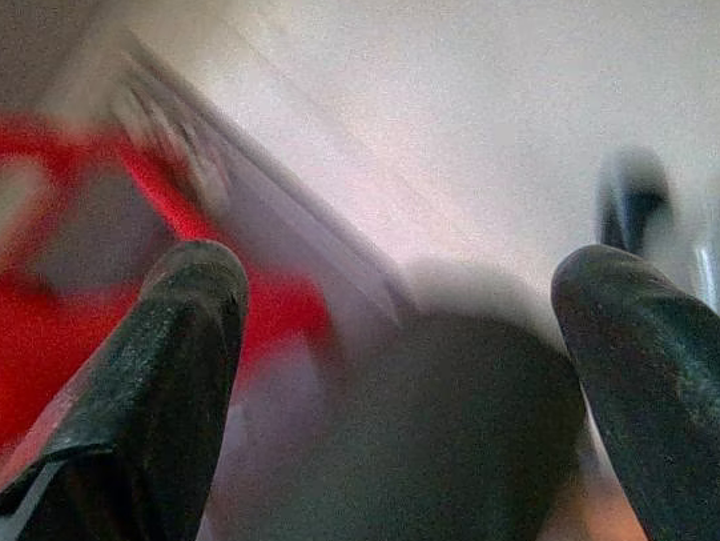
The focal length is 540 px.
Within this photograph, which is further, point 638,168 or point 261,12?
point 261,12

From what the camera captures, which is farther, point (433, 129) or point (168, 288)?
point (433, 129)

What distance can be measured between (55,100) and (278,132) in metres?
0.417

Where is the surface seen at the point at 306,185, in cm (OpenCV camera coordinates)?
(-7.2, -11.4, 72.0)

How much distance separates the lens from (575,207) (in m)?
0.620

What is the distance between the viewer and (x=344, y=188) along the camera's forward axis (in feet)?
2.313

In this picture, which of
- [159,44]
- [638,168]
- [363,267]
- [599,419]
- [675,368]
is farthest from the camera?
[159,44]

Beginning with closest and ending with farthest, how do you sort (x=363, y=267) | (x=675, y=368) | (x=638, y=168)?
1. (x=675, y=368)
2. (x=638, y=168)
3. (x=363, y=267)

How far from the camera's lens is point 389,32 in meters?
0.690

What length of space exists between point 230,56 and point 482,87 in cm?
36.9

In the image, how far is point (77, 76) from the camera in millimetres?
858

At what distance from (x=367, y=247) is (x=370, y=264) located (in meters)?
0.023

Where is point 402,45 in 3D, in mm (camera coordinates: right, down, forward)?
(55, -292, 684)

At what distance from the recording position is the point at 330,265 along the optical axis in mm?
709

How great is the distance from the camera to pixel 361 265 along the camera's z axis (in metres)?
0.695

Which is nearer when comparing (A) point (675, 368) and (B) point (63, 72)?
(A) point (675, 368)

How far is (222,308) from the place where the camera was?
8.4 cm

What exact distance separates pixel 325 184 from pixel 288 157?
0.067 m

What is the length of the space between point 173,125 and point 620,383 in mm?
815

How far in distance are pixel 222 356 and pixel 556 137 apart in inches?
24.38

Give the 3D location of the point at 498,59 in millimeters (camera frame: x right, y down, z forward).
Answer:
(170, -260, 645)

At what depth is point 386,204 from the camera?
689 millimetres

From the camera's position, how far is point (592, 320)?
0.086 metres
